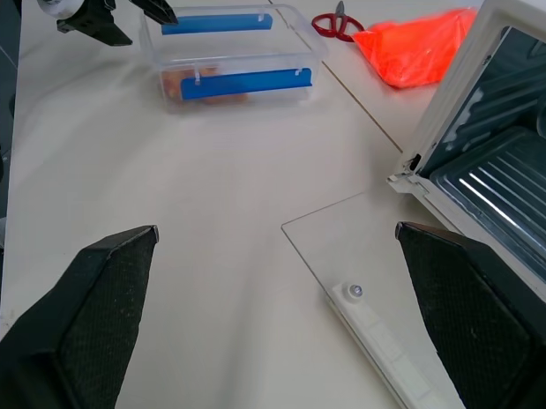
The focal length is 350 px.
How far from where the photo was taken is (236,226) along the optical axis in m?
0.307

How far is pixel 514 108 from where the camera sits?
33.5cm

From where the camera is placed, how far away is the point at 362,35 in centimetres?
51.9

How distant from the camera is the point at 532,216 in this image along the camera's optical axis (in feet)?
1.011

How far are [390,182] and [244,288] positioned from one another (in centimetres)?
16.2

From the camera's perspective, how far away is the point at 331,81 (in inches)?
18.42

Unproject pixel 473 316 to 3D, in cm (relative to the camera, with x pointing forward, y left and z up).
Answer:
(6.9, -3.9, -2.2)

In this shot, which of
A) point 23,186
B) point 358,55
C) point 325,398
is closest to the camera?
point 325,398

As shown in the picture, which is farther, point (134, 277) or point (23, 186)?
point (23, 186)

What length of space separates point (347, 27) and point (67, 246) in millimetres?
525

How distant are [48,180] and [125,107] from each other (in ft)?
0.396

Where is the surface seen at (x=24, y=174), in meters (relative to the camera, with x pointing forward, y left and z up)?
(0.316, 0.232, 0.028)

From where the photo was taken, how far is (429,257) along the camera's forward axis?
8.6 centimetres

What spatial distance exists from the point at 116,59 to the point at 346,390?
0.454 meters

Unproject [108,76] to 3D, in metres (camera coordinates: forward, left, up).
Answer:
(0.419, 0.203, 0.158)

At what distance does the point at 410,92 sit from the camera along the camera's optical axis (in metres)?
0.468

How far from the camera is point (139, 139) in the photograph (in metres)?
0.363

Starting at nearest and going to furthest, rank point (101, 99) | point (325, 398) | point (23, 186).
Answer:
point (325, 398)
point (23, 186)
point (101, 99)

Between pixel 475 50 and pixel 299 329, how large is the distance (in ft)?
0.754

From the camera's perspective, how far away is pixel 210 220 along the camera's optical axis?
0.309 meters

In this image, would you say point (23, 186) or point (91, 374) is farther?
point (23, 186)

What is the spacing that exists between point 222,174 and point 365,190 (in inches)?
5.60

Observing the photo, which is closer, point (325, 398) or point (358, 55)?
point (325, 398)
